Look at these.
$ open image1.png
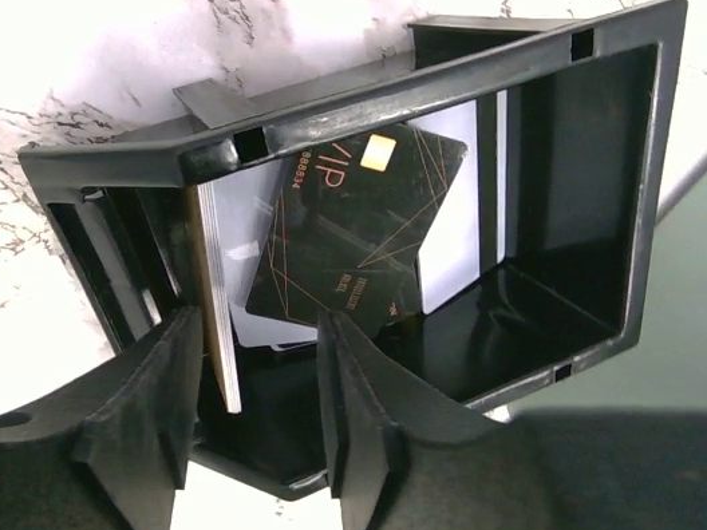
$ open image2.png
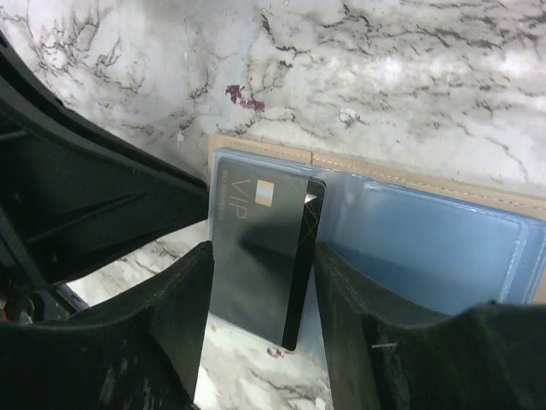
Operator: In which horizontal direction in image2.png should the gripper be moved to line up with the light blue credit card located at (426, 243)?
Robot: right
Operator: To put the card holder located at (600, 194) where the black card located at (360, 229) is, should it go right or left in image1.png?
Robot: left
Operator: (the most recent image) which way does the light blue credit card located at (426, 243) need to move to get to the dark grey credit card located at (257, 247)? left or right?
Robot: left
